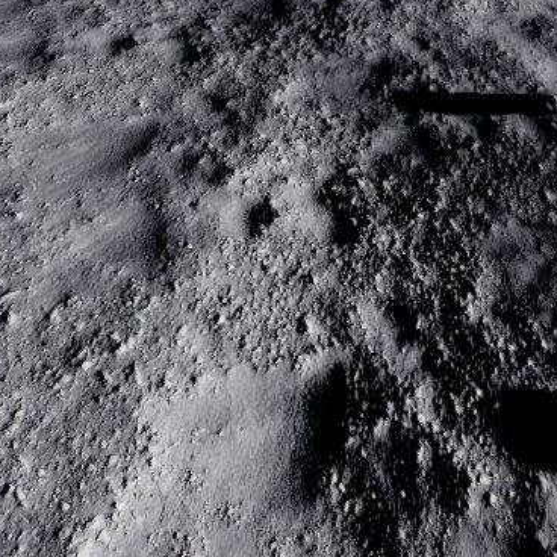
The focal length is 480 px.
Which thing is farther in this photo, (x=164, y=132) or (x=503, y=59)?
(x=503, y=59)

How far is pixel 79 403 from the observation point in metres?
4.19

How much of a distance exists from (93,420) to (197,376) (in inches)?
33.7

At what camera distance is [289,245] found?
541 centimetres

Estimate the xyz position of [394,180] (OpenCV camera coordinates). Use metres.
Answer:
(1.59, -1.34, 6.38)

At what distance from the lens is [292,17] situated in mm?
8354

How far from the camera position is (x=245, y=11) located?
8413 millimetres

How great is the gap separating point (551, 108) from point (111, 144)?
6435mm

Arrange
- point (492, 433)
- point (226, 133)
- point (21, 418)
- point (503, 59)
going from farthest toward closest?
1. point (503, 59)
2. point (226, 133)
3. point (492, 433)
4. point (21, 418)

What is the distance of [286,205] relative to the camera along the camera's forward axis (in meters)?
5.77

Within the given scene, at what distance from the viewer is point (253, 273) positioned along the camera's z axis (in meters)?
5.12

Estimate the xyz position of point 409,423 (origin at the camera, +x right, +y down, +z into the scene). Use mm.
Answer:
(1200, 1287, 4435)

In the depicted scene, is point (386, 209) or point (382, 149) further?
point (382, 149)

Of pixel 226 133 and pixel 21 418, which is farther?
pixel 226 133

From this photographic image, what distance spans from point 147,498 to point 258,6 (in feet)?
26.6

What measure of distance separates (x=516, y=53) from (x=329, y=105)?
162 inches

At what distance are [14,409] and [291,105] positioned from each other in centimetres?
511

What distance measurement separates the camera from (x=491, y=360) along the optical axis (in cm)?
495

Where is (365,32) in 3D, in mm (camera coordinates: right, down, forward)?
(1587, -4481, 8299)

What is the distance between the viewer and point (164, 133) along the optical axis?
6354 mm

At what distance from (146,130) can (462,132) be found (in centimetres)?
460

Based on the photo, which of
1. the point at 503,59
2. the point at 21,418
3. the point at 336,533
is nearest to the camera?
the point at 336,533

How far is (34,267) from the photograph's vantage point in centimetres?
498
